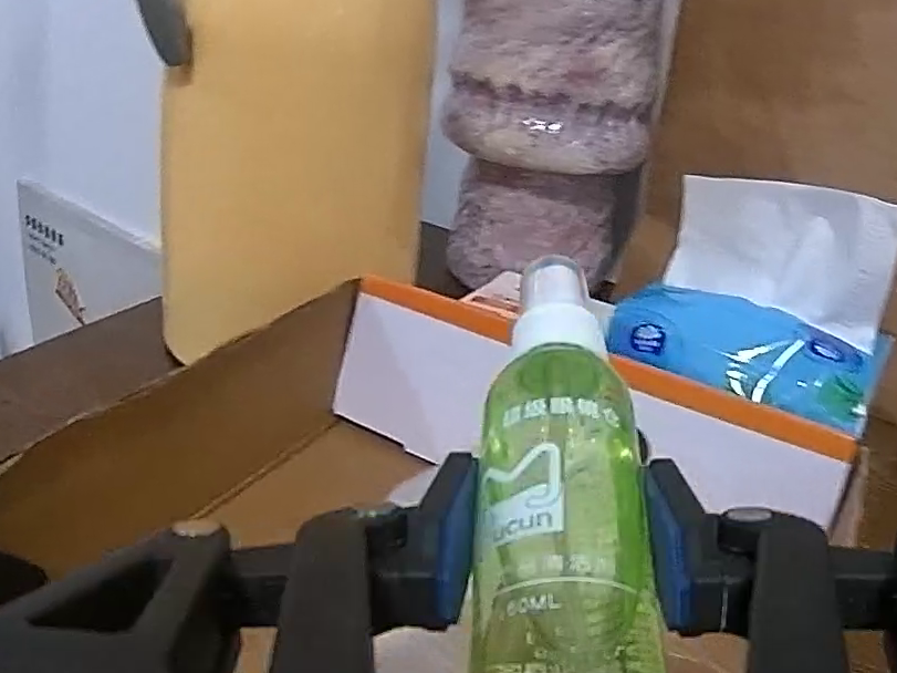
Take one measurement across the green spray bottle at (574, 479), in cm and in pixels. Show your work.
Actual span ≈ 2.6 cm
Endpoints: (478, 479), (643, 479)
Span in pixels = 643 - 478 = 165 px
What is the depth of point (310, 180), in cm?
35.9
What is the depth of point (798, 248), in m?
0.421
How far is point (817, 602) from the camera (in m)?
0.075
